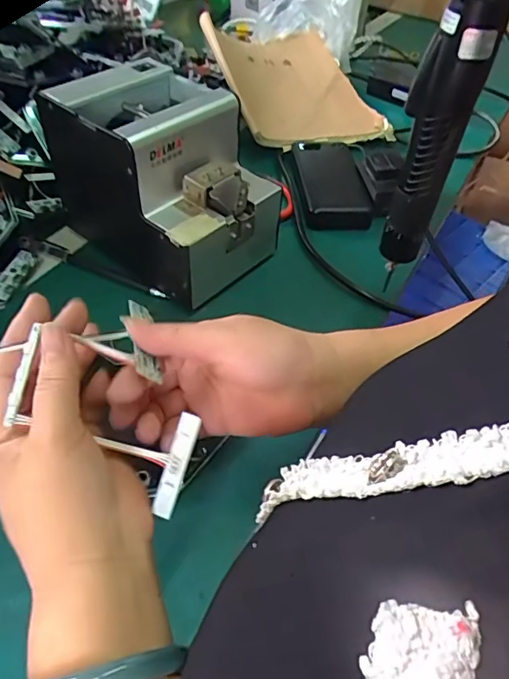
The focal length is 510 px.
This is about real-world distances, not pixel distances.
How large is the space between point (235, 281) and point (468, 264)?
0.902 metres

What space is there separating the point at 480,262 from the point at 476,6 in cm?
97.3

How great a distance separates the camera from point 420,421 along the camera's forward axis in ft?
0.918

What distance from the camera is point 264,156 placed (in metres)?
0.648

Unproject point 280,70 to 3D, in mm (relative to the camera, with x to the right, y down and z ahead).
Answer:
(45, -458, 861)

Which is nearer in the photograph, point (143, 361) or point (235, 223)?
point (143, 361)

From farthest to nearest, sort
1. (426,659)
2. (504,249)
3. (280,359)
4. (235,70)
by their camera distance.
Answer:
(504,249), (235,70), (280,359), (426,659)

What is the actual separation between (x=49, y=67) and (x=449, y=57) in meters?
0.466

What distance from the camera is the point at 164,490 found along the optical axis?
10.30 inches

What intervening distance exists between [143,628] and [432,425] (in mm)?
174

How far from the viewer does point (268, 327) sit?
30.8 centimetres

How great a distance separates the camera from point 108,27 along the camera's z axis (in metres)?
0.601

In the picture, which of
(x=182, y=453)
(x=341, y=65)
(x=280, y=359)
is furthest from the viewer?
(x=341, y=65)

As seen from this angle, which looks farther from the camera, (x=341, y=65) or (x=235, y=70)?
(x=341, y=65)

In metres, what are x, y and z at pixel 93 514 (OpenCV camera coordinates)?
(-0.073, 0.079, 0.230)

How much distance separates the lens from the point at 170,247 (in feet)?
1.382

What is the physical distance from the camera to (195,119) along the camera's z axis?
1.413ft

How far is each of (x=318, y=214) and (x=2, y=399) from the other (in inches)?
15.59

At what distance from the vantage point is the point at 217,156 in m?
0.470

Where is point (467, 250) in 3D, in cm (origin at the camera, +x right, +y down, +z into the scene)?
(54.0, -22.7, 129.4)

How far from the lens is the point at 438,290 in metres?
1.158

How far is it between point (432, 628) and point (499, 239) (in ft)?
4.078

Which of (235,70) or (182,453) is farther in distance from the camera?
(235,70)
